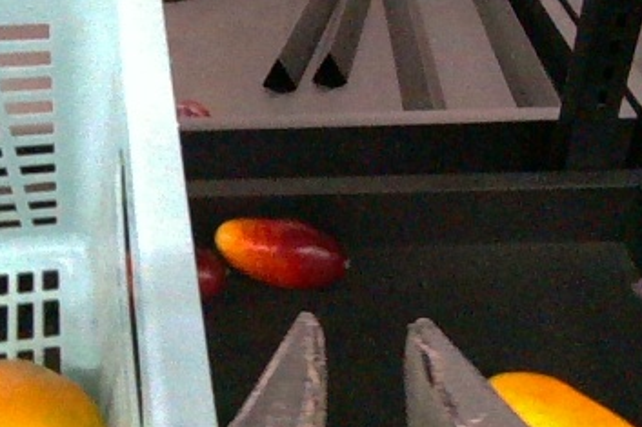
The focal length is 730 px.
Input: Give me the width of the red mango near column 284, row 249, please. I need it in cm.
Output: approximately 6.4 cm
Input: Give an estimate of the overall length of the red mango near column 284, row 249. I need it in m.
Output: approximately 0.121 m
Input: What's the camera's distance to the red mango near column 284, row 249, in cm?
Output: approximately 66.4 cm
